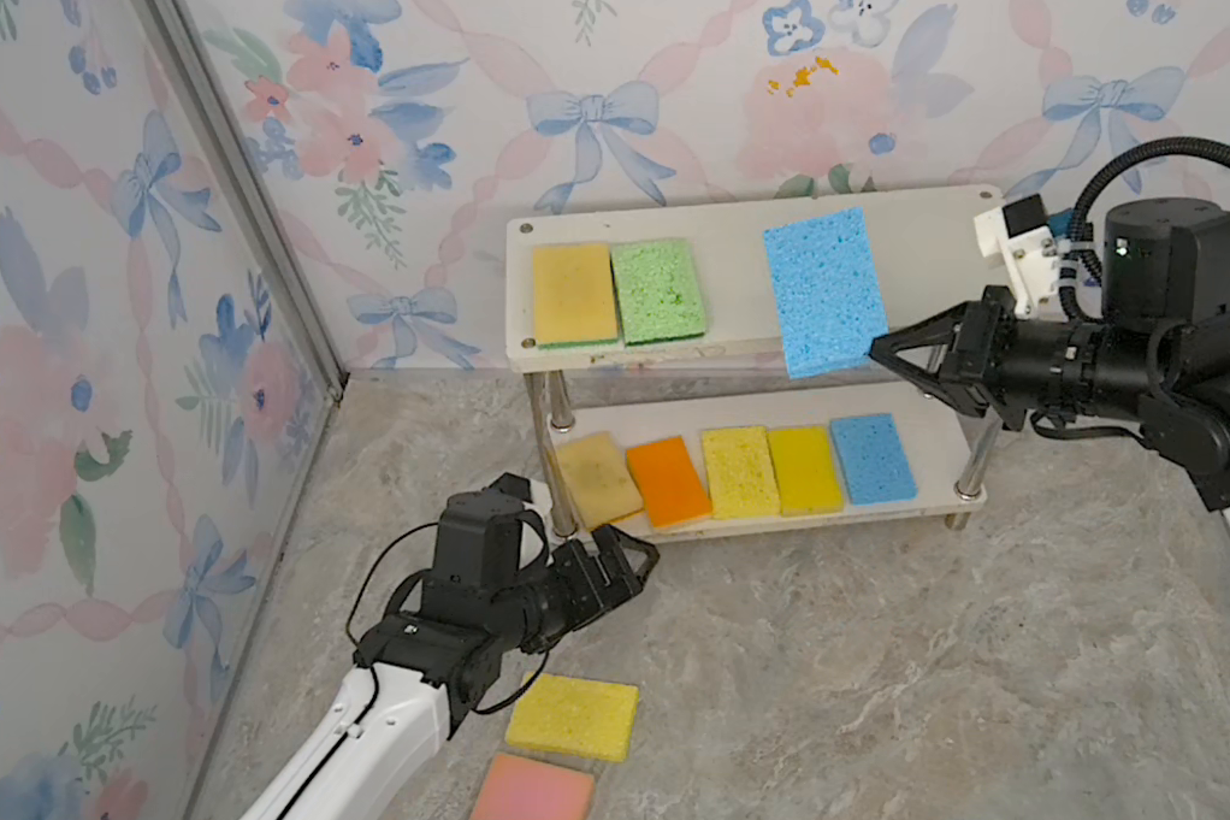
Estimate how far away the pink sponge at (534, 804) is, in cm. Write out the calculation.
True size ≈ 11.2 cm
Edge pixels: (479, 791), (588, 818)
Size in the image = √((588 - 479)² + (818 - 791)²) = 112 px
Focal length ≈ 900 px
Distance from the camera = focal length · true size / size in the image = 900 · 11.2 / 112 = 90.0 cm
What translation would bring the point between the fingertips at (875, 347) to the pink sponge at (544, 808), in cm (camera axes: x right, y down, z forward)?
-27.5, 40.9, 21.4
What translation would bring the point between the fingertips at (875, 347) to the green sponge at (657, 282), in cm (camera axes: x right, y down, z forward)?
-16.4, -7.8, 15.5
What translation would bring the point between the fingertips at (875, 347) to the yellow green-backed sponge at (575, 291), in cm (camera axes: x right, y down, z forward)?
-23.6, -6.9, 15.2
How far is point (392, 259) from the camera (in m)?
1.129
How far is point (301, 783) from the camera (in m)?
0.489
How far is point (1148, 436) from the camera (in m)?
0.495
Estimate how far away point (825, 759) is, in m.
0.902
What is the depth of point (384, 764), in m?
0.519
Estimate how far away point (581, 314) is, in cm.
77.6
